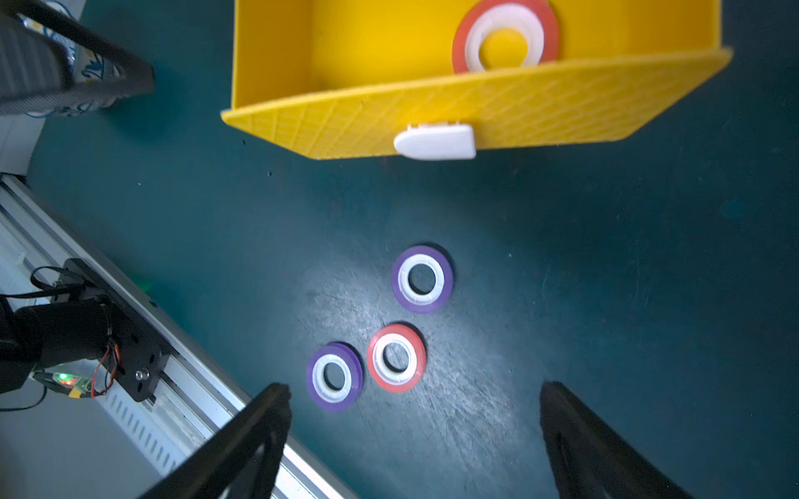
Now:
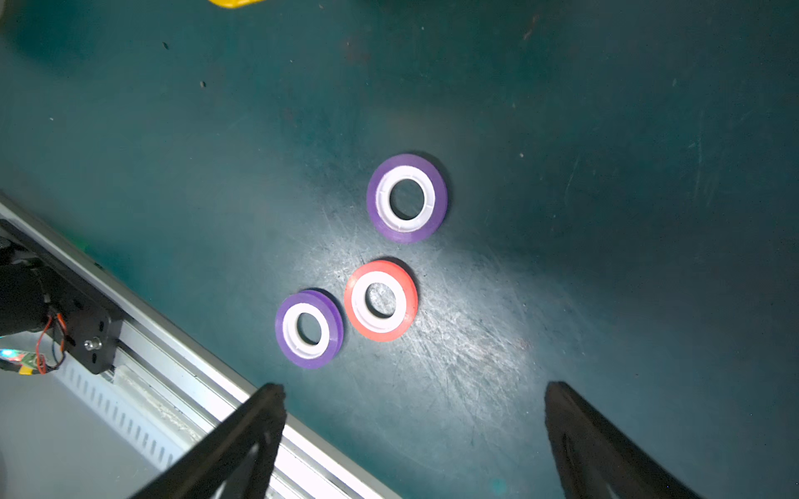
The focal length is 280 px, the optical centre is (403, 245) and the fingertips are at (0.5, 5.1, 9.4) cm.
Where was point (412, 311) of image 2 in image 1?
[421, 368]
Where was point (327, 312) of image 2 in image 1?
[351, 363]
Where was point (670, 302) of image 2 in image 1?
[622, 378]
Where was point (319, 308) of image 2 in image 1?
[344, 360]
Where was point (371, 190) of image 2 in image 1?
[395, 269]
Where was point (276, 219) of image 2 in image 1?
[316, 283]
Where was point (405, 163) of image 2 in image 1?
[422, 252]
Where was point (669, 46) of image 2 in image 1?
[613, 192]
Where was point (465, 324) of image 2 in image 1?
[462, 383]
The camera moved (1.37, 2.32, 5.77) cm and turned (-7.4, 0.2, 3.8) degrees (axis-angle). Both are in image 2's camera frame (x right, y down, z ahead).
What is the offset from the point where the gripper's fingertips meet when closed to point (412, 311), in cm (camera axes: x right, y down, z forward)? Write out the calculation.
Match in image 1: (421, 368)
Lens distortion: small, but non-square pixels can throw off triangulation
Depth ≈ 19.0 cm
Right of the camera ≈ 0.7 cm
Down from the camera ≈ 4.2 cm
Offset = (right, down, depth) - fingertips = (0.7, 4.2, 19.0) - (0.5, 5.1, 9.4) = (0.2, -0.9, 9.6) cm
Between the fingers? no
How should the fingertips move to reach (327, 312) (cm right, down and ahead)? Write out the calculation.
Match in image 1: (351, 363)
Lens distortion: small
Corrected for the turn = (351, 363) rotated by (7.4, -0.2, -3.8) degrees = (359, 325)
Shift in x = 359 - 327 = 32 px
Pixels from centre = 359 - 403 = -44 px
Depth = (focal length * move right - pixels from centre * move ahead) / shift = (280 * 1.37 - (-44) * 5.77) / 32 = (383.6 - (-253.88)) / 32 = 637.48 / 32 = 19.9 cm
Right of the camera ≈ -5.4 cm
Down from the camera ≈ 4.4 cm
Offset = (right, down, depth) - fingertips = (-5.4, 4.4, 19.9) - (0.5, 5.1, 9.4) = (-5.9, -0.7, 10.5) cm
Between the fingers? no
